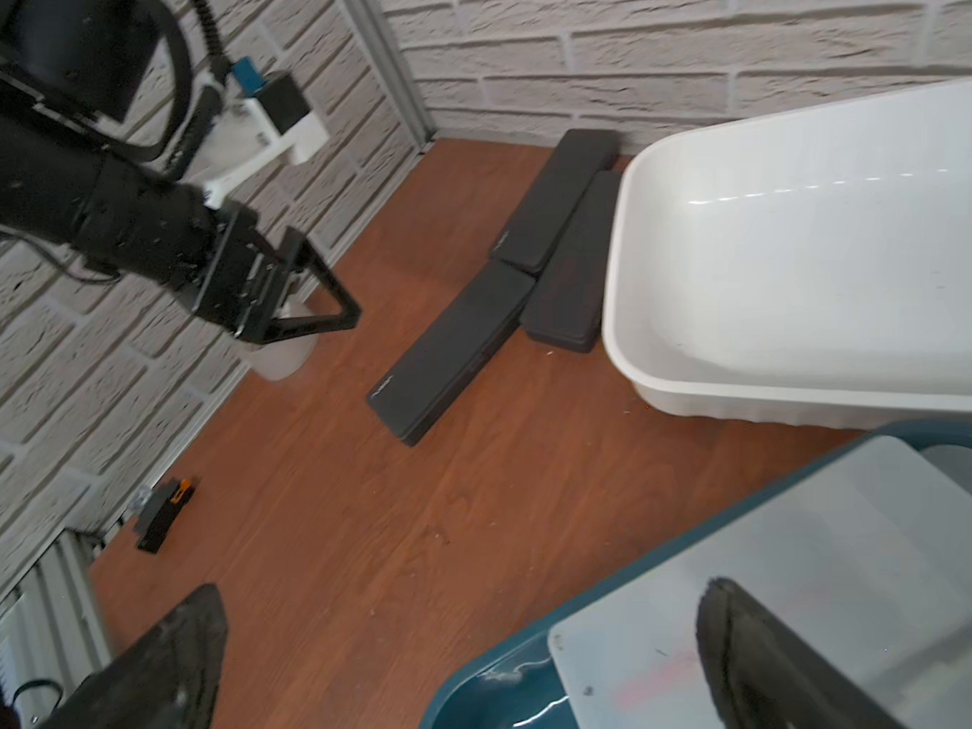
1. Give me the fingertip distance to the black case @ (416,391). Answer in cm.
36.4cm in a straight line.
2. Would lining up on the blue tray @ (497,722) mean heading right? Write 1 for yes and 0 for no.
1
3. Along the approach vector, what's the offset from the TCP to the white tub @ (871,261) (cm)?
Still 28.8cm.
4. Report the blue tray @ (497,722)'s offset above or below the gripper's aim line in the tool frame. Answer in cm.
Move the gripper 24.7cm down.
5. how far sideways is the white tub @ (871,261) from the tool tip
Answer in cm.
Should be 30.4cm right.
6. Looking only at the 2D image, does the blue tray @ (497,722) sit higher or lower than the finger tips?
The blue tray @ (497,722) is lower in the 2D image.
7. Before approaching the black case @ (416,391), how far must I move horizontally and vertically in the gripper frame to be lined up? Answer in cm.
Move 5.1cm left and 15.8cm down.
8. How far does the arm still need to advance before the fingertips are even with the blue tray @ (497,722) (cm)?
Approx. 10.5cm.
